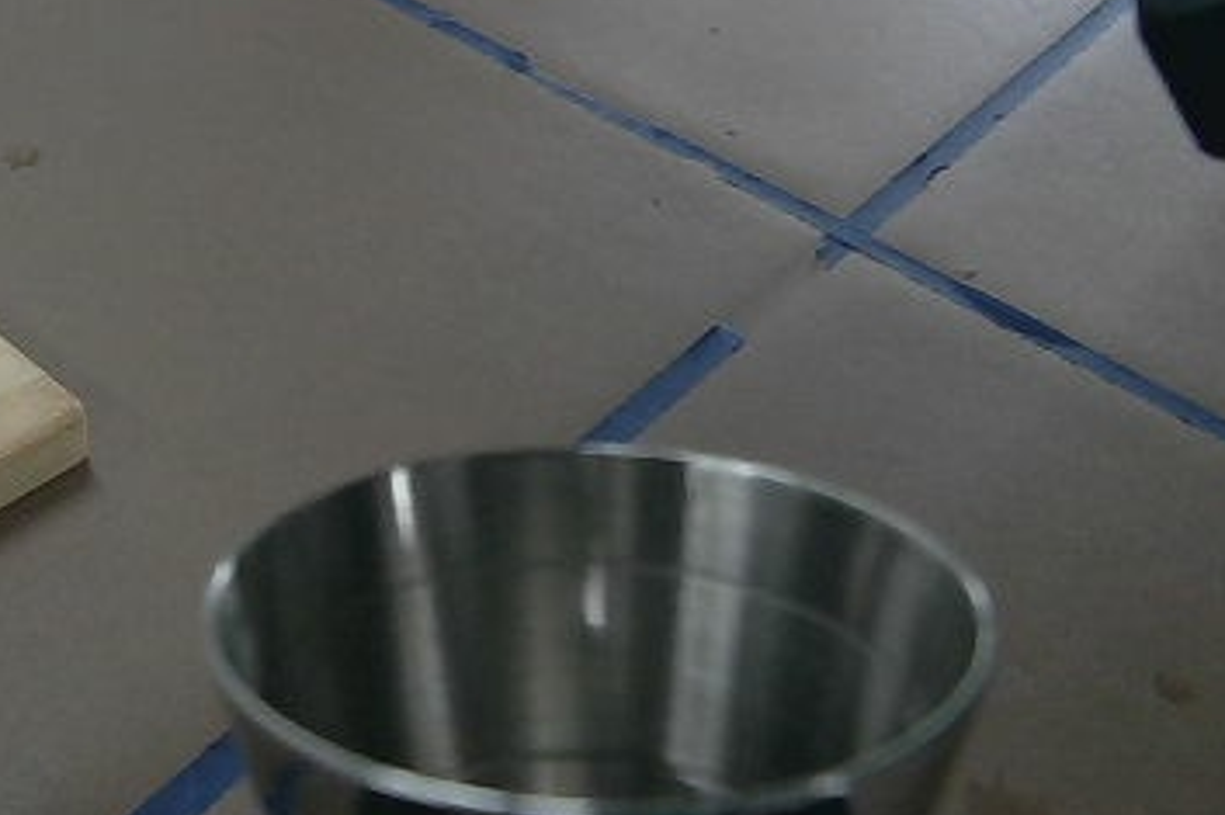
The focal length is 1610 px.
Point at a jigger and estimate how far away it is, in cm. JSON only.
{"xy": [602, 723], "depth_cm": 18.2}
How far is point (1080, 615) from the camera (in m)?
0.396
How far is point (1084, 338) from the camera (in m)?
0.489
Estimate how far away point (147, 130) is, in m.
0.520
